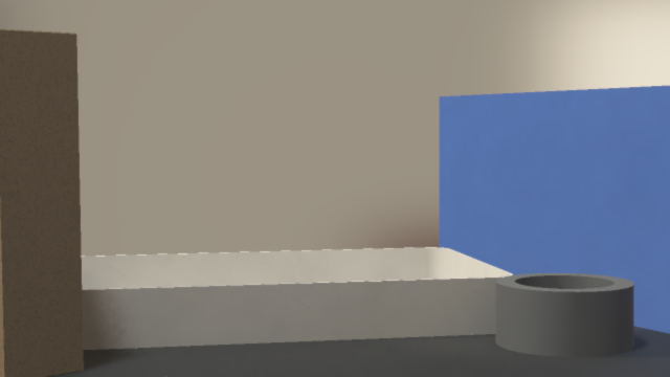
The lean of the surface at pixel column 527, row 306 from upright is 0°.
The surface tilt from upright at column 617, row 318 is 0°.
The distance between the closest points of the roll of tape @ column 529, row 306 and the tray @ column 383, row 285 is 0.6 cm.
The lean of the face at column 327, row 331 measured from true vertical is 0°.
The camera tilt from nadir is 87°.
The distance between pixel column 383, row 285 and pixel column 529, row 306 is 12.4 cm.
